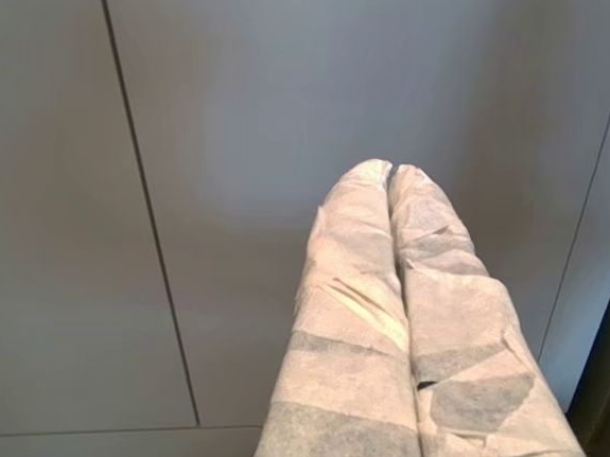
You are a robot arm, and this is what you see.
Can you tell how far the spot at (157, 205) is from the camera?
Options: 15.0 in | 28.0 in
28.0 in
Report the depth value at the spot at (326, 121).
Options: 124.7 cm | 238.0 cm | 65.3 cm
65.3 cm
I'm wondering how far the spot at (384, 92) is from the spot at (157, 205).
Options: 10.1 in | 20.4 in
10.1 in
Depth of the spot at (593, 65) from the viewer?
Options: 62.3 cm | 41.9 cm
62.3 cm
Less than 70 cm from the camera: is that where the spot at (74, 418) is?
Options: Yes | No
No
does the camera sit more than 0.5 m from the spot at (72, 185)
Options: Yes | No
Yes
